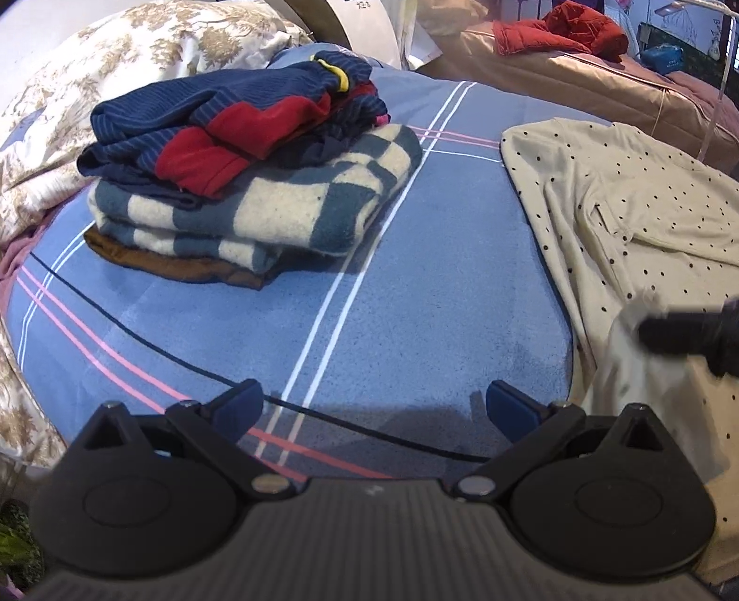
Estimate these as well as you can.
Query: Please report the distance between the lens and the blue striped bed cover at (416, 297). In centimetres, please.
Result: 21.6
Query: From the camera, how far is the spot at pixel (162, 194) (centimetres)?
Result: 19.7
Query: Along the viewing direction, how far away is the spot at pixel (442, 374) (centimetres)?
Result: 18.4
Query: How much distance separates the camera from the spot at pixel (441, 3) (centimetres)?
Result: 74.9
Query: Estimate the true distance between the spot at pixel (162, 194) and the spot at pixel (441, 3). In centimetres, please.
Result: 105.5
